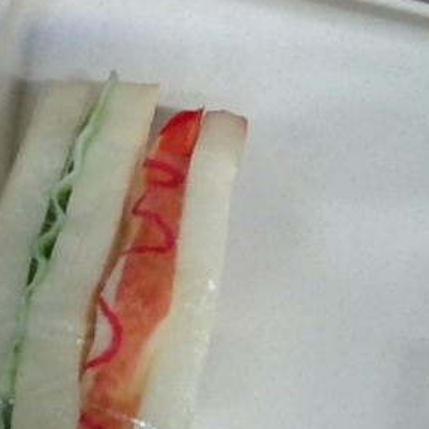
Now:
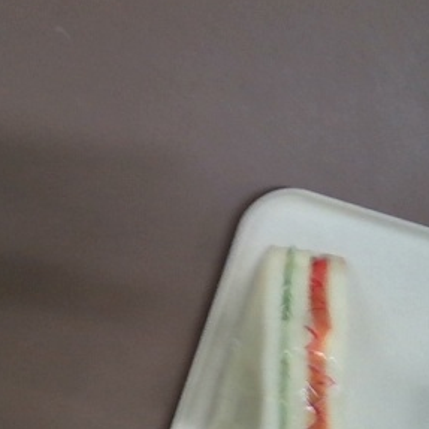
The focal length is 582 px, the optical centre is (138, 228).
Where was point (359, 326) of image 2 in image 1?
[285, 241]
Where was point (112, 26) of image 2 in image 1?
out of view
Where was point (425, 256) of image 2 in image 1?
[414, 77]
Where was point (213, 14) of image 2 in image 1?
out of view
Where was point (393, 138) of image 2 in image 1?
out of view
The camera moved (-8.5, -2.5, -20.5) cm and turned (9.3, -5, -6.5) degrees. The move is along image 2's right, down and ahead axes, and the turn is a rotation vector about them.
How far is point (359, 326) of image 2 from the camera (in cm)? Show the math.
Same point in image 1: (285, 241)
Lens distortion: small
Without the rotation = (285, 241) rotated by (-9.3, 5, 6.5) degrees = (336, 359)
Disparity in y = 359 - 326 = 33 px
Pixels from centre = 359 - 228 = 131 px
Depth = (focal length * move down - pixels from centre * move ahead) / disparity = (582 * (-2.5) - 131 * (-20.5)) / 33 = (-1455 - (-2685.5)) / 33 = 1230.5 / 33 = 37.3 cm
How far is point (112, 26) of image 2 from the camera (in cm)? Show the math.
Same point in image 1: out of view, so can't triangulate
Depth: about 35.8 cm
